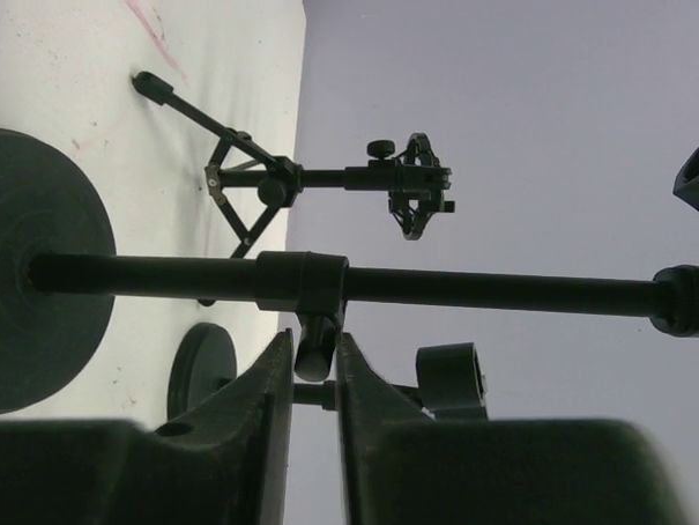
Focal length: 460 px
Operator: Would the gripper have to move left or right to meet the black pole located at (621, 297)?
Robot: Right.
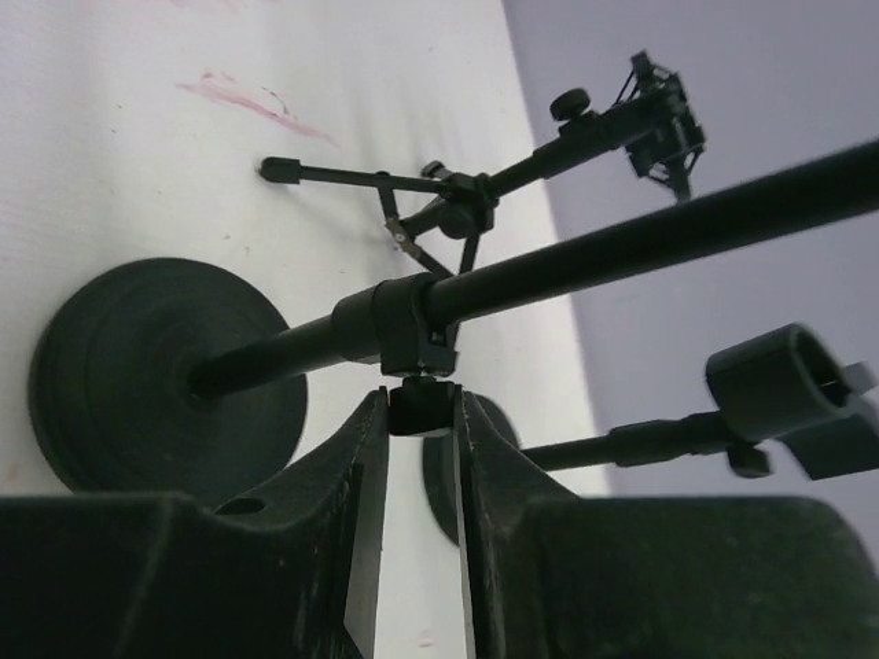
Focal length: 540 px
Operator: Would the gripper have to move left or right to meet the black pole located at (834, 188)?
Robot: Right.
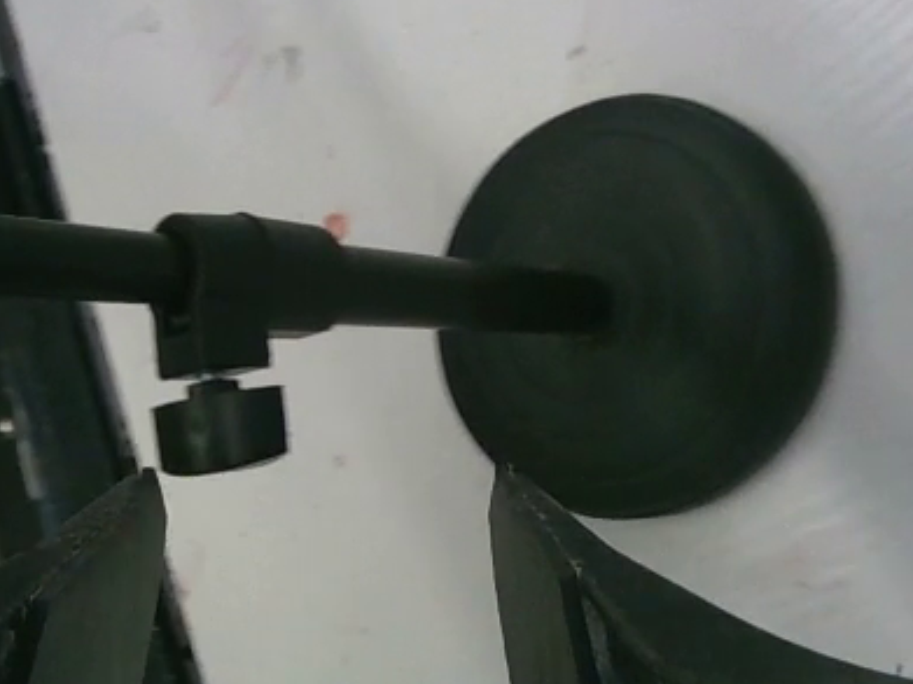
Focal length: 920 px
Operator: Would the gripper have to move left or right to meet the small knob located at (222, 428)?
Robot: Left.
